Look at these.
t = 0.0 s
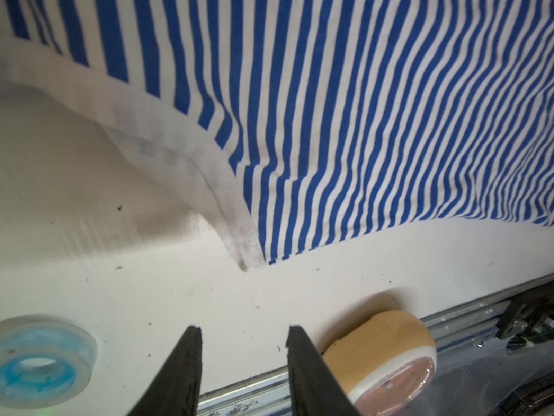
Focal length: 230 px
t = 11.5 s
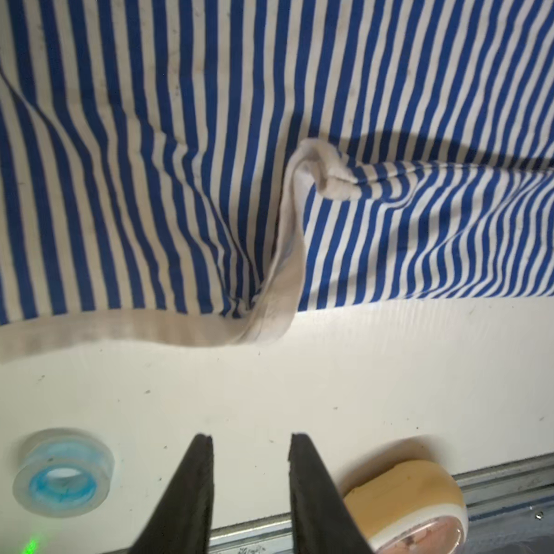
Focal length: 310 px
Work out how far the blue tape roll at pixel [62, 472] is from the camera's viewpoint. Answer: about 0.184 m
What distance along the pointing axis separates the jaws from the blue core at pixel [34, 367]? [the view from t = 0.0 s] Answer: about 0.017 m
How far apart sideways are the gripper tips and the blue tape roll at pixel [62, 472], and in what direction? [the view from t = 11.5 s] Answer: 0.112 m to the left
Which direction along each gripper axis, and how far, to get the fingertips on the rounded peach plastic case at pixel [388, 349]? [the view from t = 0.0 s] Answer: 0.110 m to the right / 0.081 m down / 0.050 m forward
